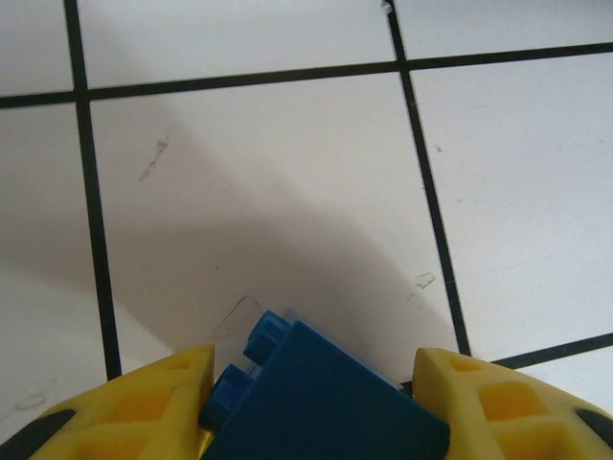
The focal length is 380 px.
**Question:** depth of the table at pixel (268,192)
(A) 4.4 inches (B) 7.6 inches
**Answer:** A

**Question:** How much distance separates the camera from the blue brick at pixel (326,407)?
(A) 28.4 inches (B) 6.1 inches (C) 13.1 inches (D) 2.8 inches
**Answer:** D

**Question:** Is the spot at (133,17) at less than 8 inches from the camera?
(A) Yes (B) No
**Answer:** A

